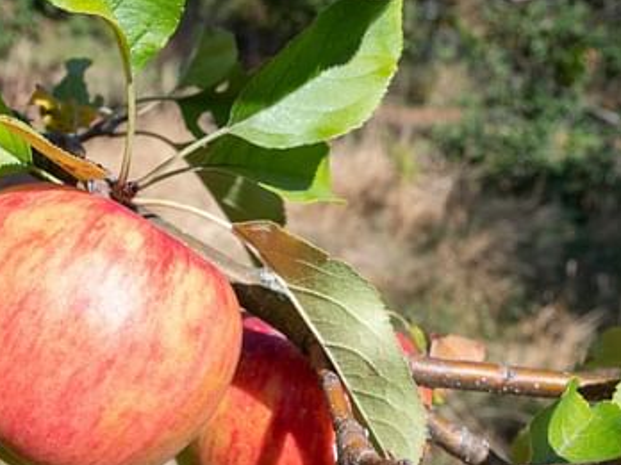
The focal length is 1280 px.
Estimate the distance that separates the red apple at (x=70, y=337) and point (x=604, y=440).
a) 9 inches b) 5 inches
b)
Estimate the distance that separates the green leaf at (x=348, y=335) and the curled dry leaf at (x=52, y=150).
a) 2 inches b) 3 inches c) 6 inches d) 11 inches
b)
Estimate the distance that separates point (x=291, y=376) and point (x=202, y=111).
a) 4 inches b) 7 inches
a)
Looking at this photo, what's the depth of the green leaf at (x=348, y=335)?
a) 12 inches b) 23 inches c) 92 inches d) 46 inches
a)
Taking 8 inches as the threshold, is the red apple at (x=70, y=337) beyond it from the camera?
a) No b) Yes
b)
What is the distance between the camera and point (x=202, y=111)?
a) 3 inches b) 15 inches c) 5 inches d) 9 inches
b)
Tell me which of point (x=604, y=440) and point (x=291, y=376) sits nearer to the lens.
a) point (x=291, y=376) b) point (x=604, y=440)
b)
